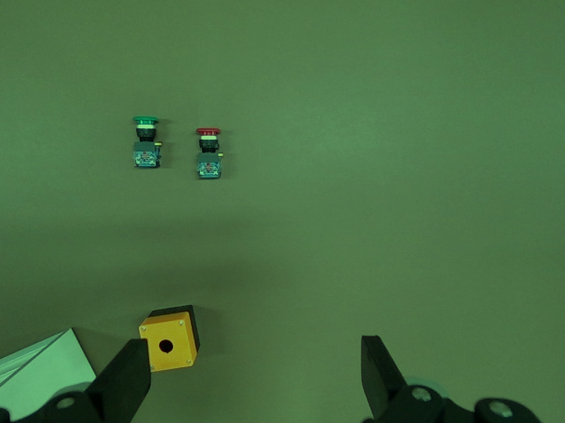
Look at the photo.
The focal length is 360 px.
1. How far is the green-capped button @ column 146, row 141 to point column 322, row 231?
roughly 12.5 inches
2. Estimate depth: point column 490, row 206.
Approximately 24.1 inches.
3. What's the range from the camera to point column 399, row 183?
23.7 inches, roughly.
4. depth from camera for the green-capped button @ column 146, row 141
It's roughly 21.9 inches from the lens.
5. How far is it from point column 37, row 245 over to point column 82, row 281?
Around 3.7 inches, point to point.
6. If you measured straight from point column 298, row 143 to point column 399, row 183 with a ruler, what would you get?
Straight line: 7.2 inches.
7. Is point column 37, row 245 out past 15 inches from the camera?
yep
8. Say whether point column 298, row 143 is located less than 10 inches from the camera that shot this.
nope
